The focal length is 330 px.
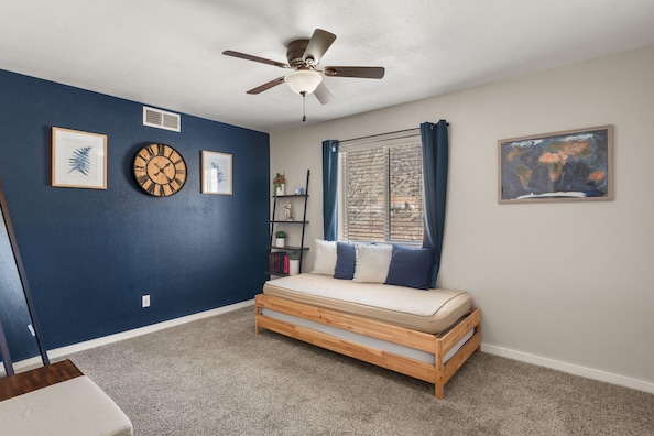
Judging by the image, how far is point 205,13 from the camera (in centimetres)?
202

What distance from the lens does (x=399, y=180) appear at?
3788mm

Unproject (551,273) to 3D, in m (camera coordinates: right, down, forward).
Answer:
(1.87, 0.46, 2.81)

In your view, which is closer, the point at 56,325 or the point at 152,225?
the point at 56,325

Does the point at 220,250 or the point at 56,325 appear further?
the point at 220,250

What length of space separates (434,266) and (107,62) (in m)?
3.39

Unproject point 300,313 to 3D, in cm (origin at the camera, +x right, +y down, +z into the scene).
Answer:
(-26, 90, 319)

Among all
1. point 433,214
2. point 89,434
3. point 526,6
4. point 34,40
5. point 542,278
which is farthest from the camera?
point 433,214

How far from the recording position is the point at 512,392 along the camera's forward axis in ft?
7.96

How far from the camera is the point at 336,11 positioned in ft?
6.52

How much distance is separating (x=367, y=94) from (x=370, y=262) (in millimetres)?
1734

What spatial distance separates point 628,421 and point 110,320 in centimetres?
429

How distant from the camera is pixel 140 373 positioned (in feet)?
8.91

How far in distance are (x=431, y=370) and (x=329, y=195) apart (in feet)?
7.90

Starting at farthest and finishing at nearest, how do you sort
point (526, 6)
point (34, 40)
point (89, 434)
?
point (34, 40) > point (526, 6) > point (89, 434)

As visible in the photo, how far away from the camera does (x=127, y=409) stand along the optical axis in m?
2.23

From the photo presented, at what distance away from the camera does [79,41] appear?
2324mm

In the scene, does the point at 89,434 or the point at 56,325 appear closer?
the point at 89,434

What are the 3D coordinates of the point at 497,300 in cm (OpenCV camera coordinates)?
(157, 75, 309)

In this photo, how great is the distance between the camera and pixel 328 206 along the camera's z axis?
4.25 metres

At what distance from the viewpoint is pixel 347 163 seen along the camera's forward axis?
14.0 ft

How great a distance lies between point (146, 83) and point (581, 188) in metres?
3.84

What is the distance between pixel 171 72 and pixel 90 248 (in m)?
1.88
